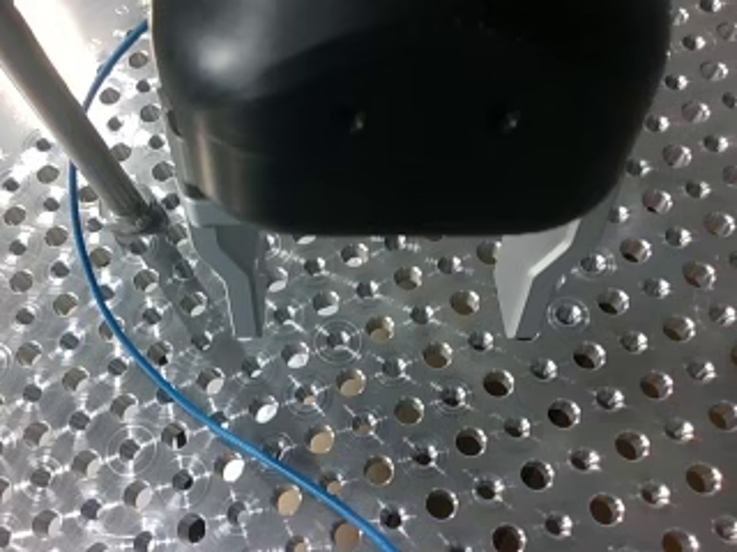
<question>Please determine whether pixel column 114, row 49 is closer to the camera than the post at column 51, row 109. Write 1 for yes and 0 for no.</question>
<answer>0</answer>
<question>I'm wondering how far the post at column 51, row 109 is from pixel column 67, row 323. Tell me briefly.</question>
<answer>Straight line: 7.9 cm.</answer>
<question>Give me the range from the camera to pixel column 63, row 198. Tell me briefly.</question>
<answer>Approximately 25.4 cm.</answer>
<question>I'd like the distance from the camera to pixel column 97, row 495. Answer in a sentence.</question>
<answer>The depth is 20.7 cm.</answer>
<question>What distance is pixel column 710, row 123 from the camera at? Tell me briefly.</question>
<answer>24.9 cm or so.</answer>
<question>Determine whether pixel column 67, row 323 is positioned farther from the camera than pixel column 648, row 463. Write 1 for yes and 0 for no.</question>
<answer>1</answer>
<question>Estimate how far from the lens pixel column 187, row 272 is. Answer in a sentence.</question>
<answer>Pixel column 187, row 272 sits about 23.8 cm away.</answer>
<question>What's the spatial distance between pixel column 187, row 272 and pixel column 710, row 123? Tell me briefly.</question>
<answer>Estimated: 18.6 cm.</answer>
